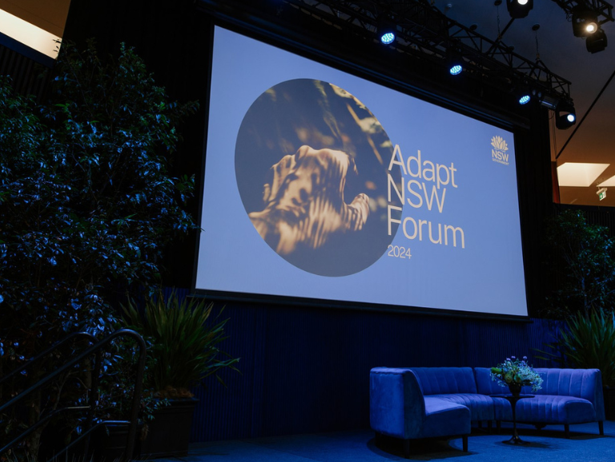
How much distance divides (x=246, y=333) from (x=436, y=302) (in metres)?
2.36

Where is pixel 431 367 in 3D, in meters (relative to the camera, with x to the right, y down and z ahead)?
(1.27, 1.40, 5.60)

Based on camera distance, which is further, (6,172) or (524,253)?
(524,253)

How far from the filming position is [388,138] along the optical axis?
6391 mm

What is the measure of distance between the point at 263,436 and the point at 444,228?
318 cm

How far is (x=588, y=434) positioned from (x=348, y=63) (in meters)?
4.58

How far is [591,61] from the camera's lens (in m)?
8.41

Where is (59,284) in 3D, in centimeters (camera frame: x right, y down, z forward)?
(-148, 32, 340)

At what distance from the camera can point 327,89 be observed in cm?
612

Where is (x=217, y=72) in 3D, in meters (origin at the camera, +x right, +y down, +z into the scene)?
(-0.87, -1.54, 5.43)

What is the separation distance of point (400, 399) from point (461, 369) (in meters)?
1.90

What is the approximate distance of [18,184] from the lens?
323cm

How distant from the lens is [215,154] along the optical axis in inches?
205

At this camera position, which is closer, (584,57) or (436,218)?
(436,218)

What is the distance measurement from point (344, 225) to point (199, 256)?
158cm

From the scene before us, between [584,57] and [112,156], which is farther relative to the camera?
[584,57]

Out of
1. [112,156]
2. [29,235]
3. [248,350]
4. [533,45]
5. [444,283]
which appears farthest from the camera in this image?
[533,45]

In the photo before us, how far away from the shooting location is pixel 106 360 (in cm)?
329

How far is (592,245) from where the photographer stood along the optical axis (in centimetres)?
734

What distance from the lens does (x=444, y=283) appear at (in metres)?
6.38

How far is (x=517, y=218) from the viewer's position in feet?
24.4

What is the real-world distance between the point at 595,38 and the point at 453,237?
3.28 meters

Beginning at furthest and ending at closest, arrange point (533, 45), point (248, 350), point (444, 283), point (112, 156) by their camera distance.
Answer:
point (533, 45)
point (444, 283)
point (248, 350)
point (112, 156)
